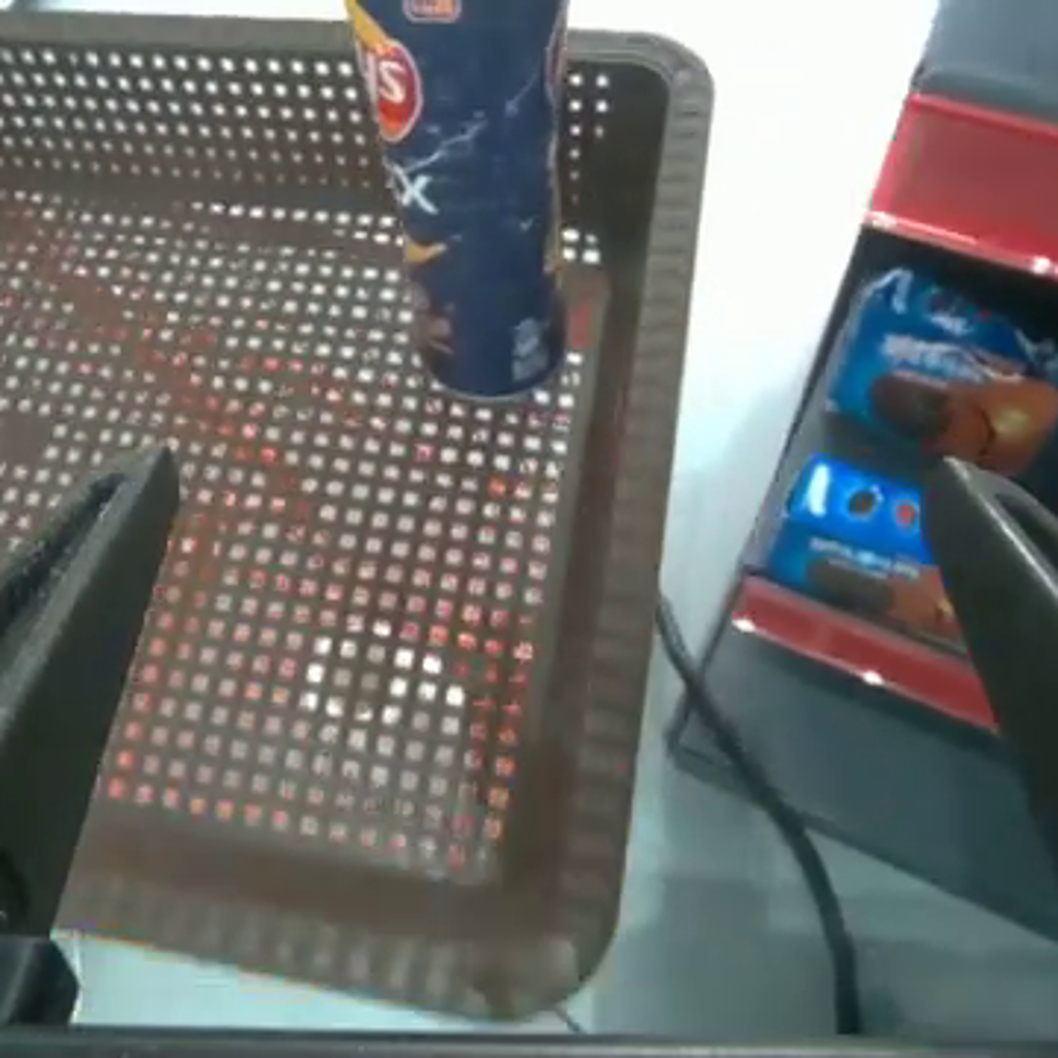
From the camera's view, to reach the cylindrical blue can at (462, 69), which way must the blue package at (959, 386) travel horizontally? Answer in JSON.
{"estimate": "left"}
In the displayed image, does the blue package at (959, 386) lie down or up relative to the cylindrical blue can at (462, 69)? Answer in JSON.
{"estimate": "down"}
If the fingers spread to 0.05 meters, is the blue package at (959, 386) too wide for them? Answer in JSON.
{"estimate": true}
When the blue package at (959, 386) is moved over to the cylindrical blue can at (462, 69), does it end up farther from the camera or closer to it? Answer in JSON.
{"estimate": "closer"}
